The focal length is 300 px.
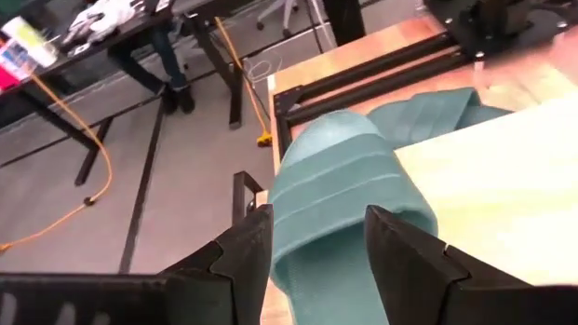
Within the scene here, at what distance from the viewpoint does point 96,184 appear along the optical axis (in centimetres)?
213.6

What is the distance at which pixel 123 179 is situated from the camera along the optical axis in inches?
80.60

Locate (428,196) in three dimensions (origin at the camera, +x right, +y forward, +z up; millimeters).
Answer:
(102, 218, -25)

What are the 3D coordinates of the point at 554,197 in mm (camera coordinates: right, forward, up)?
(168, 187, -22)

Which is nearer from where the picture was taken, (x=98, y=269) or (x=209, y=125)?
(x=98, y=269)

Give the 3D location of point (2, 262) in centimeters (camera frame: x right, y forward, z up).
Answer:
(-193.9, 202.9, -67.4)

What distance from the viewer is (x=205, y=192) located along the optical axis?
1691 millimetres

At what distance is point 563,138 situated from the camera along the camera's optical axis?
0.677 feet

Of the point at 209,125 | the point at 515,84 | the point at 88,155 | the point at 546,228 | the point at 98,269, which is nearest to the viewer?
the point at 546,228

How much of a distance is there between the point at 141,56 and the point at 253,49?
1.007 meters

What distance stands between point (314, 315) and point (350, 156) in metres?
0.098

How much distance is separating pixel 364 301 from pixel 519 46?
1.511 ft

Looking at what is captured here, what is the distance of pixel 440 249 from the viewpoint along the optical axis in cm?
7.0

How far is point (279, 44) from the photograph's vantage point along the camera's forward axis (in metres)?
2.292

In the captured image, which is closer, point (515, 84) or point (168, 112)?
point (515, 84)

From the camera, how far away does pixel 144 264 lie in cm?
155.4

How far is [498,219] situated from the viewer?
19.2 centimetres

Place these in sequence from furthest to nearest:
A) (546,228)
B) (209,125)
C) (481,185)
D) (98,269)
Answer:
(209,125) → (98,269) → (481,185) → (546,228)

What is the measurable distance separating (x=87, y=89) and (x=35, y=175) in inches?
38.51

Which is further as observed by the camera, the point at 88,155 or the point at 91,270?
the point at 88,155

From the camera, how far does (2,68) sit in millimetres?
1556

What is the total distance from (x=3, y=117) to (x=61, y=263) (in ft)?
8.384

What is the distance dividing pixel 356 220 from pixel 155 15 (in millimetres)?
1553
